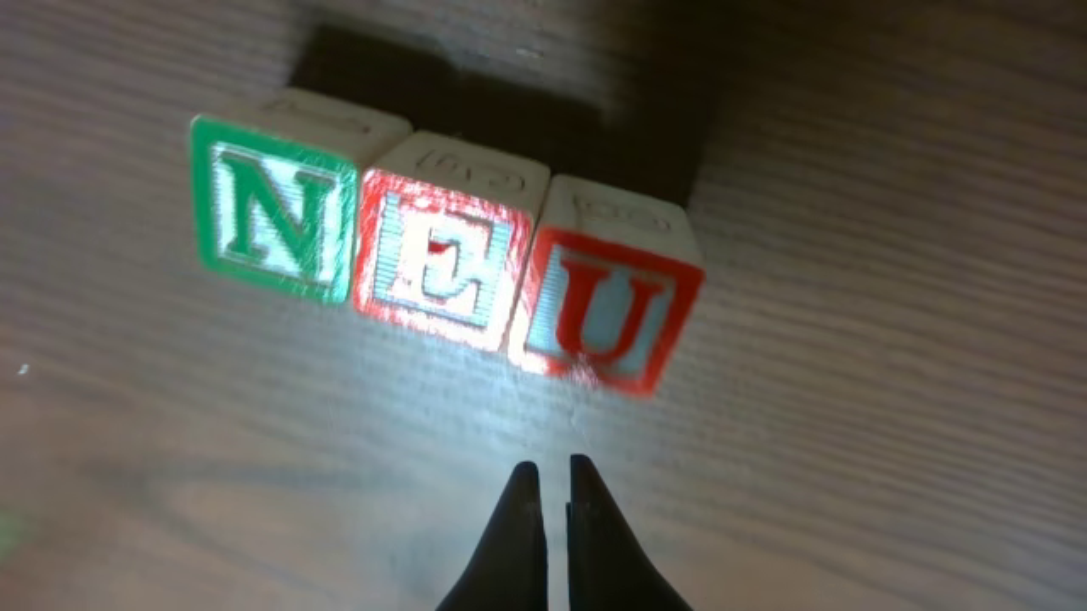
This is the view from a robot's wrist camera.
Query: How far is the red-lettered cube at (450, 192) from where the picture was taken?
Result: 9.2 centimetres
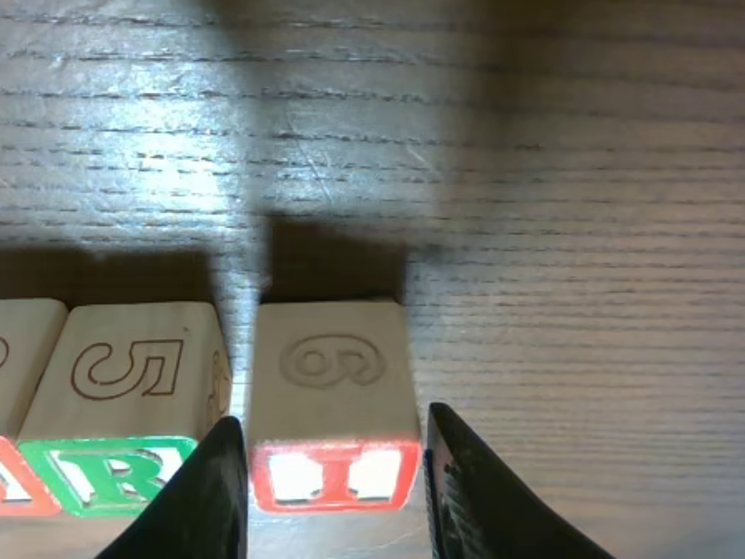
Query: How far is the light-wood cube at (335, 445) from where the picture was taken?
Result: 8.5 centimetres
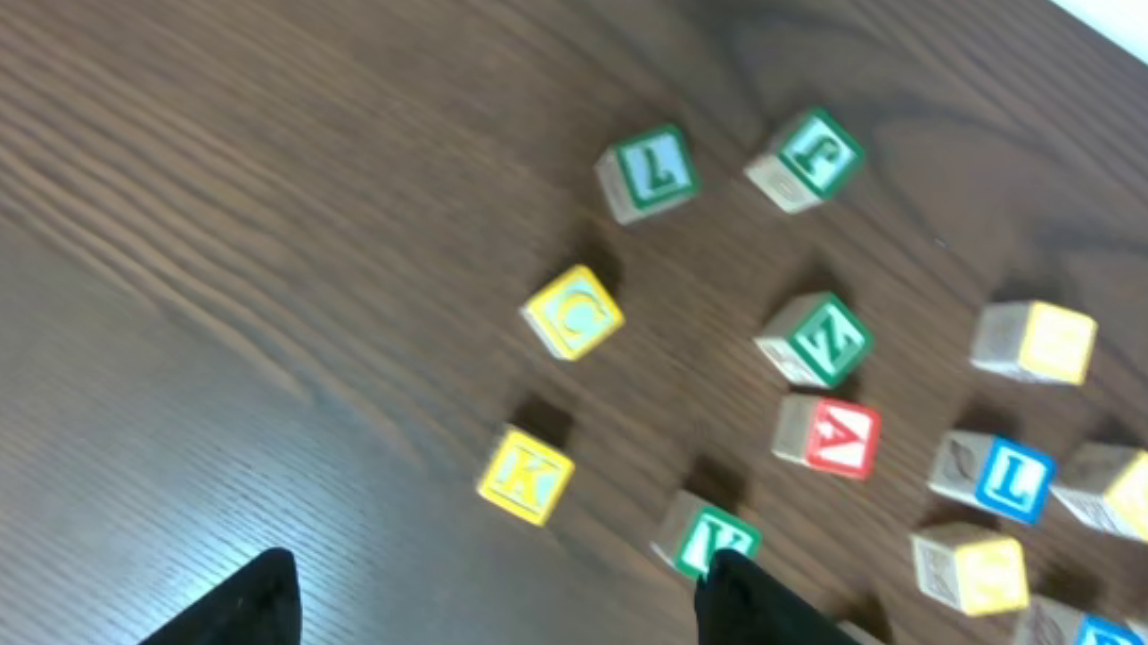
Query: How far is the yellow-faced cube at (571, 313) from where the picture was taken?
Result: 28.7 centimetres
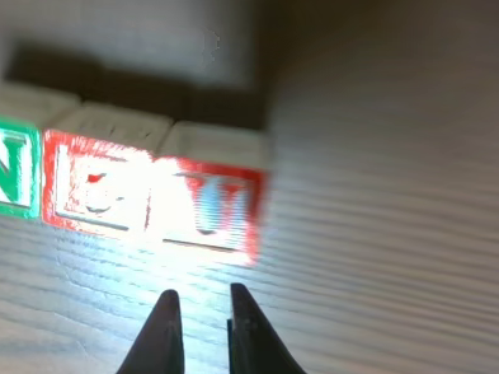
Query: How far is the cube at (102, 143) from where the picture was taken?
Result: 10.9 centimetres
